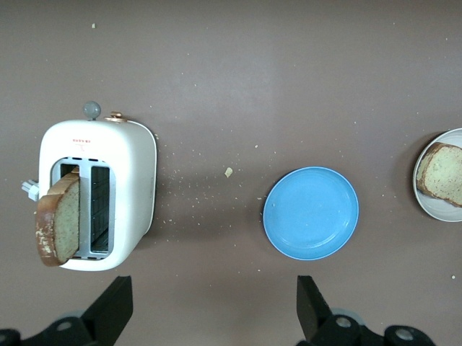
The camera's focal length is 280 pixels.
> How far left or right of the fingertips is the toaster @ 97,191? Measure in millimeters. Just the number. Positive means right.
-192
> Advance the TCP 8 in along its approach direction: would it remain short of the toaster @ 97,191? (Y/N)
Y
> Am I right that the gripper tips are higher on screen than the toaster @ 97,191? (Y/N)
N
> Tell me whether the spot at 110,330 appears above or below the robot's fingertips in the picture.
below
